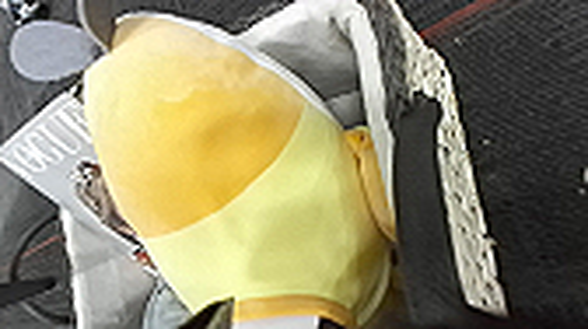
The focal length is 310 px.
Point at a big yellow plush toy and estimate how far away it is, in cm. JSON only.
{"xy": [243, 180], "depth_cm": 15.3}
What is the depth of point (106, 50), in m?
0.14
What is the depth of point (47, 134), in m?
0.24
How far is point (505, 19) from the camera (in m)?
0.25
